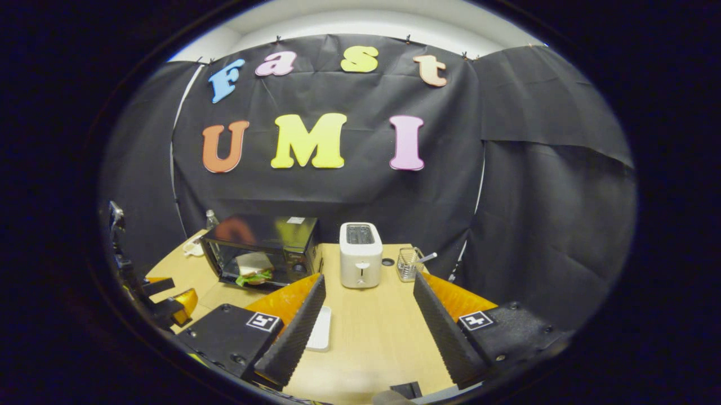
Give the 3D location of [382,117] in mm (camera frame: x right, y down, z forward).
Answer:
(96, -476, 749)

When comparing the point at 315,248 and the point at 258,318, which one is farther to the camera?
the point at 315,248

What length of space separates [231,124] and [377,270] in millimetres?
1005

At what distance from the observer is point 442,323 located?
71 mm

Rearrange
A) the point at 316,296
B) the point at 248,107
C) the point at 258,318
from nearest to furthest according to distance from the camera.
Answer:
the point at 258,318, the point at 316,296, the point at 248,107

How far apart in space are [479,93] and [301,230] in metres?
1.189

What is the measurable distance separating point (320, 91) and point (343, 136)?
0.307 meters

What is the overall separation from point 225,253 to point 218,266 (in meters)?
0.064

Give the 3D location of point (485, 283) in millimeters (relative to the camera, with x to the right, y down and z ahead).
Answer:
(655, 463, 702)

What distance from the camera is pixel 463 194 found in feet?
2.828

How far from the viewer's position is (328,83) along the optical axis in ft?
2.236

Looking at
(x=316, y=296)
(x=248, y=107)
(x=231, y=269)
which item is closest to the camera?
(x=316, y=296)

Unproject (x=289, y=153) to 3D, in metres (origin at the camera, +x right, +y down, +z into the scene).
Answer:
(-0.343, -0.283, 0.772)

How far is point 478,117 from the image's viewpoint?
0.713 m

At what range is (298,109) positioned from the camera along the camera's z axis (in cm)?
71.4

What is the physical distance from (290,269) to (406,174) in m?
0.672

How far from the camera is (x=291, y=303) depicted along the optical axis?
0.092m

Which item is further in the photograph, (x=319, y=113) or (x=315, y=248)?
(x=319, y=113)

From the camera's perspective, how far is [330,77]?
2.198 feet

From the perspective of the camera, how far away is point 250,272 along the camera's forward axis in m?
0.432

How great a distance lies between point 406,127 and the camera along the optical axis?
29.75 inches

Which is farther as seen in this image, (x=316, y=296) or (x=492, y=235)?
(x=492, y=235)

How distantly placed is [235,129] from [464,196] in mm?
1267
